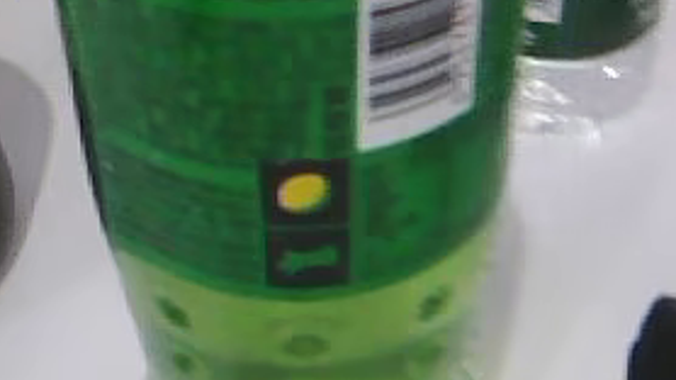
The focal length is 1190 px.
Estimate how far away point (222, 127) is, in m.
0.130
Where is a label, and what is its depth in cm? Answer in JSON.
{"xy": [295, 52], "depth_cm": 12.3}
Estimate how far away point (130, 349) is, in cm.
25.2
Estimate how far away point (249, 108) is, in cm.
12.7
